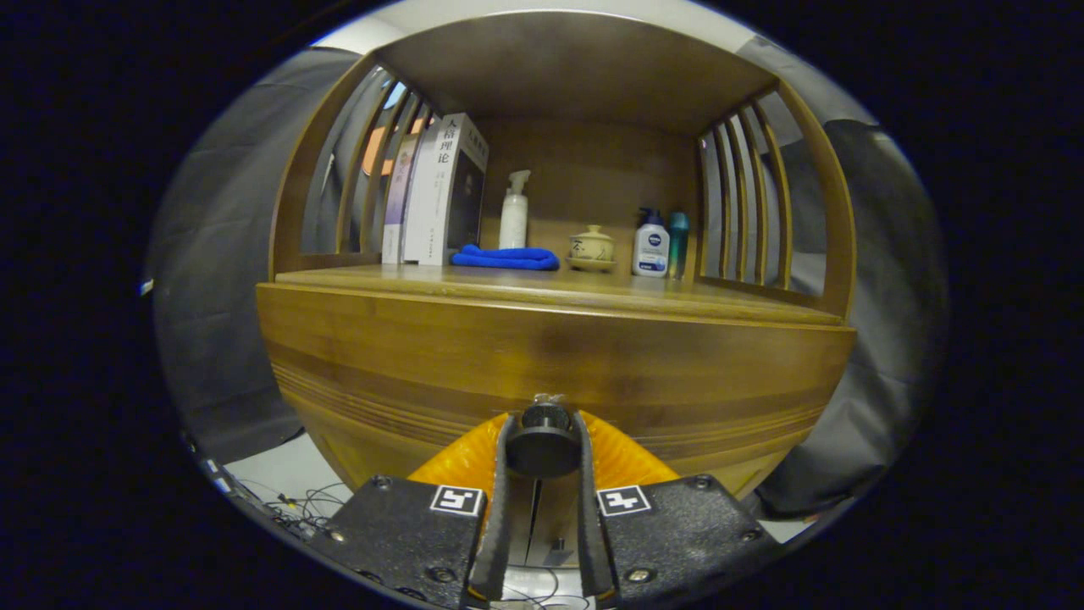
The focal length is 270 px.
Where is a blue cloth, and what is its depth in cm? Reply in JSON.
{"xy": [506, 257], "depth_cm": 34.6}
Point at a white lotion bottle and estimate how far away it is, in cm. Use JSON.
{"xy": [651, 246], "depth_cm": 43.3}
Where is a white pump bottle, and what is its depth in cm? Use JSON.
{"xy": [514, 212], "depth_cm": 41.9}
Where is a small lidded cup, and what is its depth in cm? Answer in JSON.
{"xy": [592, 246], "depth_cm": 39.8}
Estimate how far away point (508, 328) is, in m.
0.144
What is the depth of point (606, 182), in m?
0.445
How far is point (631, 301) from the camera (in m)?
0.150
